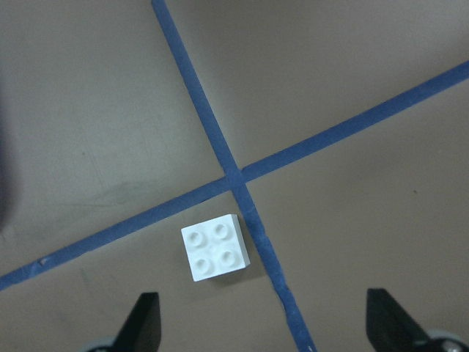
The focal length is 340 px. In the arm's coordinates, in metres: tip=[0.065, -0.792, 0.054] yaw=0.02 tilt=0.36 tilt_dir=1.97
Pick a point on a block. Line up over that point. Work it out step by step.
Block: pixel (214, 242)
Going straight down, the gripper lands at: (267, 288)
Offset right in the image: about -0.028 m
Offset up in the image: about 0.028 m
Image right, in the arm's axes = (cos(yaw), sin(yaw)) = (cos(0.02), sin(0.02)) = (1.000, 0.020)
Image up, in the arm's axes = (-sin(yaw), cos(yaw)) = (-0.020, 1.000)
Move = offset right * image right + offset up * image up = -0.028 * (1.000, 0.020) + 0.028 * (-0.020, 1.000) = (-0.029, 0.027) m
New position = tip + move = (0.065, -0.792) + (-0.029, 0.027) = (0.036, -0.765) m
Length of the move = sqrt((-0.029)^2 + 0.027^2) = 0.040 m
Lined up already (within 0.02 m)? 0.040 >= 0.02, so no
